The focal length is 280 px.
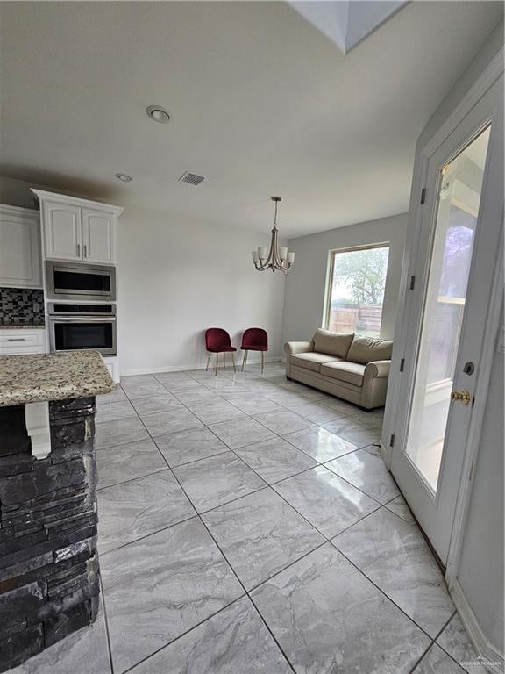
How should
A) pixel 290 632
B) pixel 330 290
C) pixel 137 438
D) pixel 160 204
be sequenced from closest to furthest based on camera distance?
pixel 290 632 < pixel 137 438 < pixel 160 204 < pixel 330 290

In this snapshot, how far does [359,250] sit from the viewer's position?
467 cm

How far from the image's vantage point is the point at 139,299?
4.41 m

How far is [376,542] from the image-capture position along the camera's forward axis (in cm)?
154

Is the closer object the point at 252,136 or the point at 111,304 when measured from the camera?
the point at 252,136

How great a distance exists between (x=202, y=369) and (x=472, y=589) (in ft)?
14.4

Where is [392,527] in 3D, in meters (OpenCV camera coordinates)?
(0.82, 1.12, 1.65)

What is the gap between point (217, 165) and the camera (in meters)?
2.80

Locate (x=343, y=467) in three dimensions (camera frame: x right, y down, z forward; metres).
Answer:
(0.72, 1.04, 2.24)

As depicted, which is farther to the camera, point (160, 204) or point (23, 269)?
point (160, 204)

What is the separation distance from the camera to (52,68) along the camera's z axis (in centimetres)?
167

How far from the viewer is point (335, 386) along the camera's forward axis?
383cm

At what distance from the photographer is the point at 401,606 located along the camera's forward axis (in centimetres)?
122

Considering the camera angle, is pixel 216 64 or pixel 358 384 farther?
pixel 358 384

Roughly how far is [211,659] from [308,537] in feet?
2.34

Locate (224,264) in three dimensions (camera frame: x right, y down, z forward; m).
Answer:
(-0.50, -1.32, 5.14)

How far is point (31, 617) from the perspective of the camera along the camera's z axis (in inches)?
38.4

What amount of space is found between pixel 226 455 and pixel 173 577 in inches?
41.5

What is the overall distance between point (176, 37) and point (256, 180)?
1731mm

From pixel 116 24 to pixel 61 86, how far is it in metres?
0.70

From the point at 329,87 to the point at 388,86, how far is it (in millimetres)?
355

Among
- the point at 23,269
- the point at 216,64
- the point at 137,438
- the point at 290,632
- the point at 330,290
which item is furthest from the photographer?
the point at 330,290

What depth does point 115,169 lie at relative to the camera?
299cm
